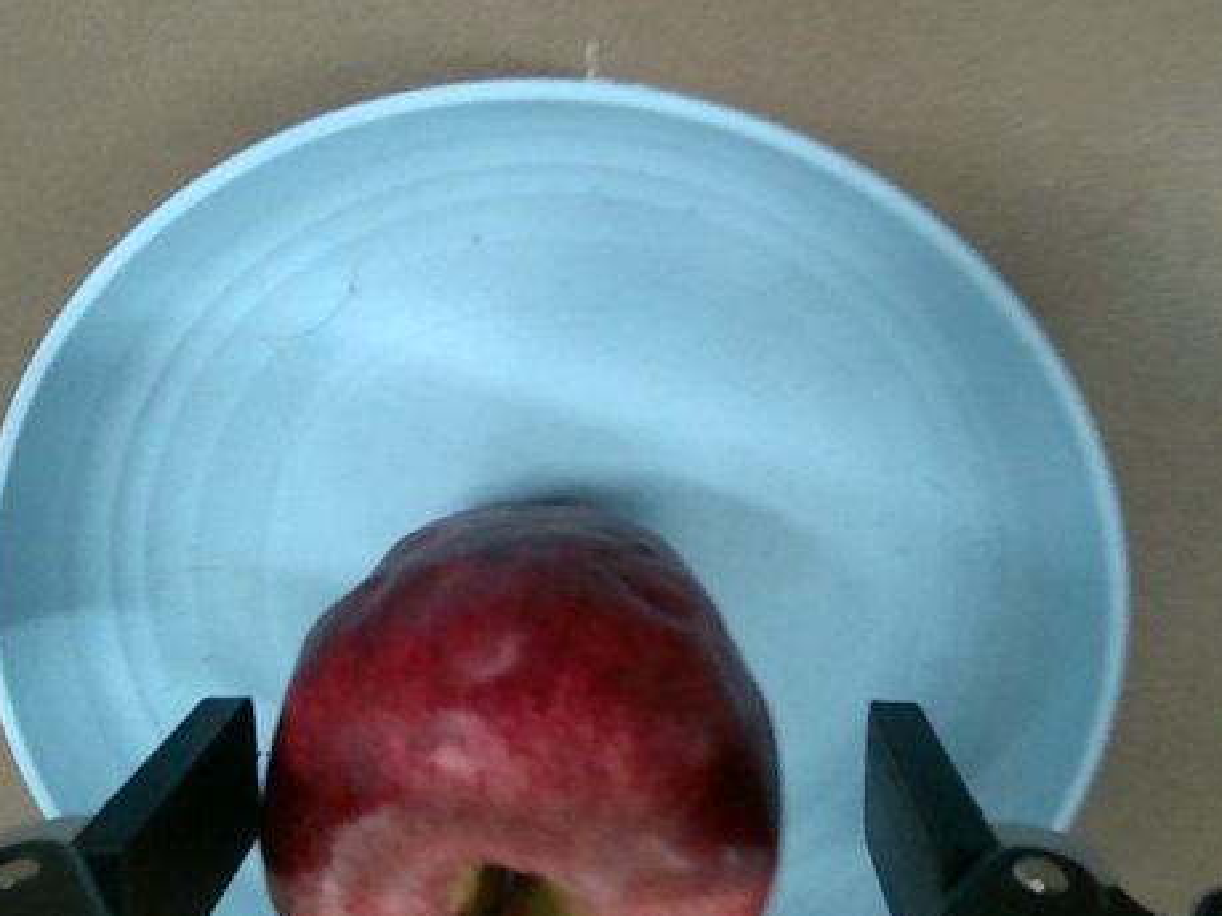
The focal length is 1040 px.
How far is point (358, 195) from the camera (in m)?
0.17
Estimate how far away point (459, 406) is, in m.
0.19
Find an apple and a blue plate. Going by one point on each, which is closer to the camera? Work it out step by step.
Apple: at (520, 792), depth ~ 11.7 cm
Blue plate: at (632, 299), depth ~ 18.4 cm
Comparison: 11.7 < 18.4
Closer to the camera: apple
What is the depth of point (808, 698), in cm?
20.5
